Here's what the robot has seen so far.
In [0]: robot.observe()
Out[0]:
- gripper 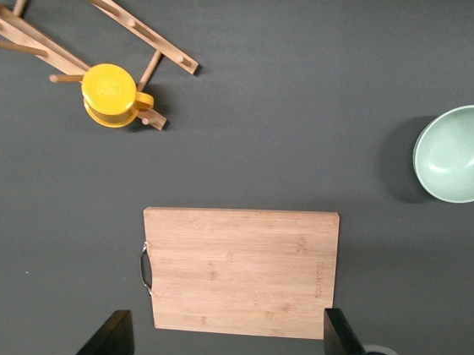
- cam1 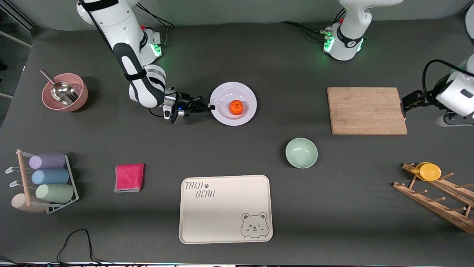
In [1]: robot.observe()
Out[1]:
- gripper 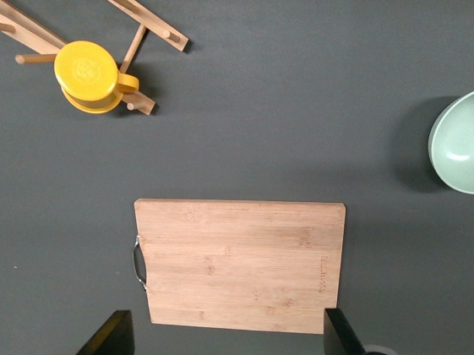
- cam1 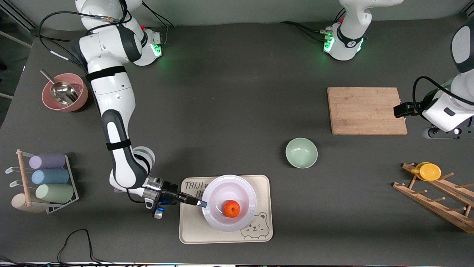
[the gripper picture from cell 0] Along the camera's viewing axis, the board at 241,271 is 574 millimetres out.
